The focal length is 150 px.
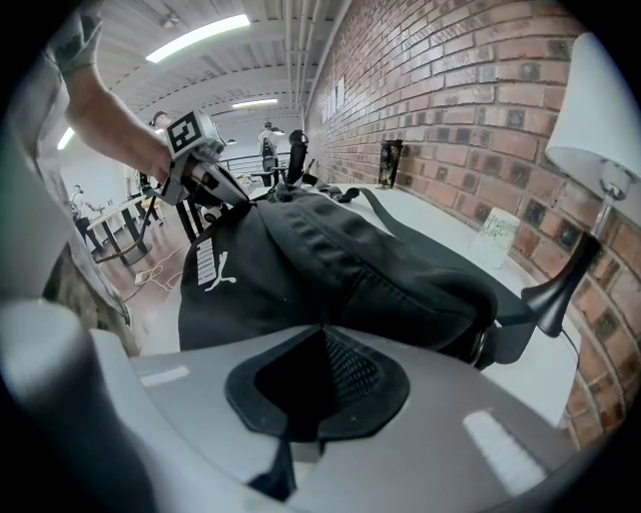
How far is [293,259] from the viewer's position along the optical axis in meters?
0.118

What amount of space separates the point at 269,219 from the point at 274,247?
0.034 metres

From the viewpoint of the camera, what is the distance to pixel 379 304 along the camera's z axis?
0.284 feet

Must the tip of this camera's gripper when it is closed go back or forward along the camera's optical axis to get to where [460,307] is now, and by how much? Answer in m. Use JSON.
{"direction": "back", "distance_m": 0.035}

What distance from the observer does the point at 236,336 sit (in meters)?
0.106

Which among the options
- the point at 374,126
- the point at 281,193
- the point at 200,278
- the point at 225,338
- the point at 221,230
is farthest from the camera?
the point at 374,126

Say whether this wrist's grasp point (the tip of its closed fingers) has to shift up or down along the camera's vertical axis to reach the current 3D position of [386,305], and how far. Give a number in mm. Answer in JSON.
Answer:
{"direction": "up", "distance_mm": 21}

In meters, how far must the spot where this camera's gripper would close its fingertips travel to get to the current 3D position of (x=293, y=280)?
0.038

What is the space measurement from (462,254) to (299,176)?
67.79 inches

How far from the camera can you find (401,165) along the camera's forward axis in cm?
55.3

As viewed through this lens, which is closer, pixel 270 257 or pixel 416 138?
pixel 270 257

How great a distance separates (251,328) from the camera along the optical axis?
101mm

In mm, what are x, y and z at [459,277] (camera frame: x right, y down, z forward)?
(83, 15, 75)

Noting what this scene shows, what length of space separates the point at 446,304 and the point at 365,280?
0.052m

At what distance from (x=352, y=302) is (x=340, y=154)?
1612 mm

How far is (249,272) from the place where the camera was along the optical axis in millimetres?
134

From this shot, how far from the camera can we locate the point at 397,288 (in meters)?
0.084

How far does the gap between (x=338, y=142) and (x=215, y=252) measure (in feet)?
5.463

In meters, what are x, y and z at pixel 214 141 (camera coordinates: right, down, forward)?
(-0.194, -0.197, 0.199)

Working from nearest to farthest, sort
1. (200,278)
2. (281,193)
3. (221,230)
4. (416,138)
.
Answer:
1. (200,278)
2. (221,230)
3. (281,193)
4. (416,138)

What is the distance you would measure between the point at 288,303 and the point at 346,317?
45 mm

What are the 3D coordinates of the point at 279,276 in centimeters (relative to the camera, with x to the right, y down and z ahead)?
(-3.8, 2.0, 12.5)

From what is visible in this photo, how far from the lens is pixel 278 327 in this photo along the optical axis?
105mm

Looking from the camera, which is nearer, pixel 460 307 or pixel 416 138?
pixel 460 307

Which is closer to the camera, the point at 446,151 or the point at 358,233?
the point at 358,233

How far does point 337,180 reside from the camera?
1.582m

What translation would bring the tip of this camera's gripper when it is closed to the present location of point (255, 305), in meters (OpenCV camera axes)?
(-0.049, -0.010, 0.007)
